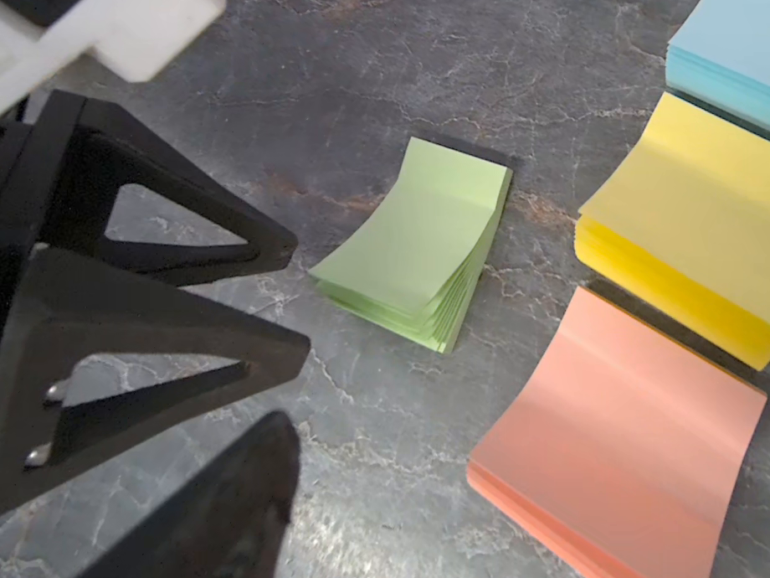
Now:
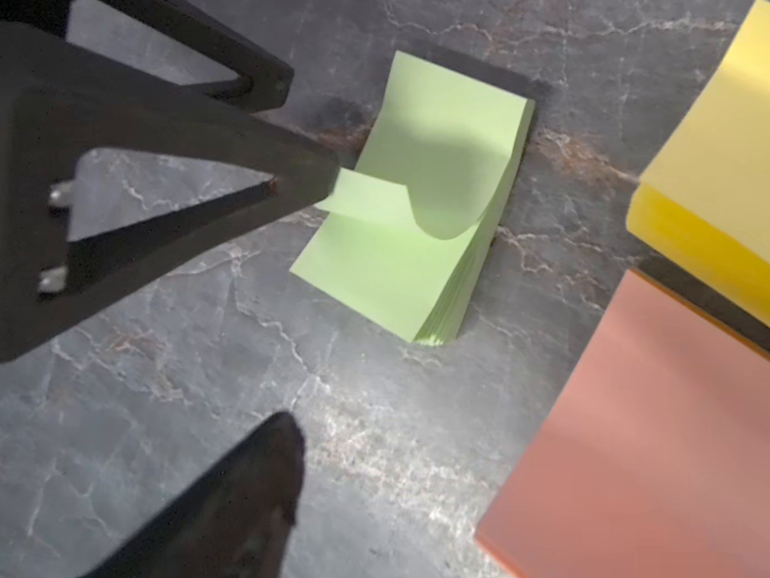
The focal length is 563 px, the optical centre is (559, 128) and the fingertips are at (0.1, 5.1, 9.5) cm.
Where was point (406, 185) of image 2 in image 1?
[411, 236]
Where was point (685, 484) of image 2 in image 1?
[622, 440]
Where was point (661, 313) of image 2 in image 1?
[604, 318]
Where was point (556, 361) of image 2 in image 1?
[528, 362]
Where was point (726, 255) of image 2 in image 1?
[650, 270]
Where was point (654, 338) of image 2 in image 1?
[598, 336]
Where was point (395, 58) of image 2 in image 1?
[409, 142]
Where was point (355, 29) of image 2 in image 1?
[377, 124]
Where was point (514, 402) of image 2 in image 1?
[495, 396]
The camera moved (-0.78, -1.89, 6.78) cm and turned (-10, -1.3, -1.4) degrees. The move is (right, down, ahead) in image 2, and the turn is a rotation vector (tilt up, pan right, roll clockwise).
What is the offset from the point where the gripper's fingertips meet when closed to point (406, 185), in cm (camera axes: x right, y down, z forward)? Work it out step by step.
In image 1: (411, 236)
Lens distortion: small, but non-square pixels can throw off triangulation
Estimated depth ≈ 18.8 cm
Right of the camera = (x − centre x) × depth ÷ focal length = (406 − 559) × 18.8 ÷ 563 = -5.1 cm
Down from the camera = (y − centre y) × depth ÷ focal length = (185 − 128) × 18.8 ÷ 563 = 1.9 cm
Offset = (right, down, depth) − fingertips = (-5.1, 1.9, 18.8) − (0.1, 5.1, 9.5) = (-5.2, -3.2, 9.3) cm
Would closing now pinch that exact spot? no
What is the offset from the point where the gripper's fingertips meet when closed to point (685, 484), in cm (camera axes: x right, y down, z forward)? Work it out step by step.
In image 1: (622, 440)
Lens distortion: small
With the camera's turn undone = (622, 440) rotated by (10, 1.3, 1.4) degrees = (624, 324)
Shift in y = 324 − 484 = -160 px
Pixels from centre = 324 − 128 = 196 px
Depth = (focal length × move down − pixels from centre × move ahead) ÷ shift = (563 × (-1.89) − 196 × 6.78) ÷ (-160) = (-1064.07 − 1328.88) ÷ (-160) = -2392.95 ÷ (-160) = 15.0 cm
Right of the camera ≈ 3.3 cm
Down from the camera ≈ 8.9 cm
Offset = (right, down, depth) − fingertips = (3.3, 8.9, 15.0) − (0.1, 5.1, 9.5) = (3.2, 3.8, 5.5) cm
Would closing now pinch that exact spot? no
